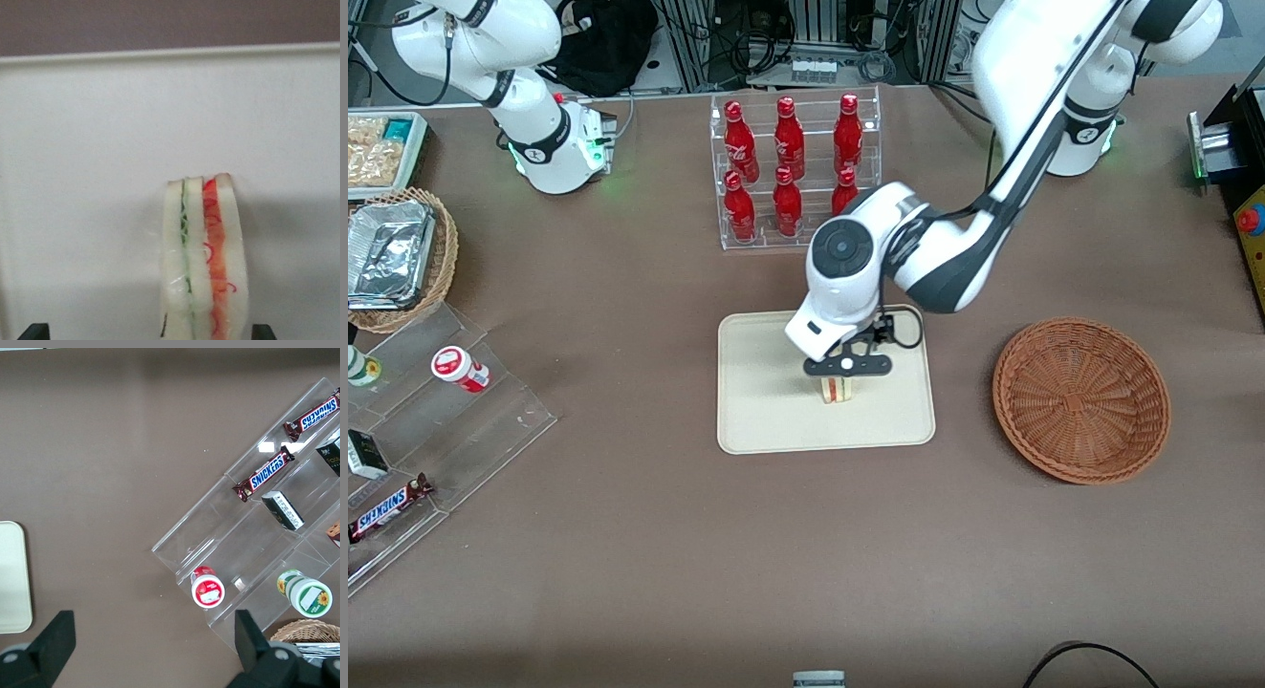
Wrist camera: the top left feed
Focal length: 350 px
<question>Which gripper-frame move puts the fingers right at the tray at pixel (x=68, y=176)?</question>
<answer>Left: 7.0cm, up: 6.5cm, forward: 11.2cm</answer>
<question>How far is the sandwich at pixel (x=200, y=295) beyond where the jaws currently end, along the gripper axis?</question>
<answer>4.0cm</answer>
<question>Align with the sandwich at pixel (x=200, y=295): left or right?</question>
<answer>Right</answer>
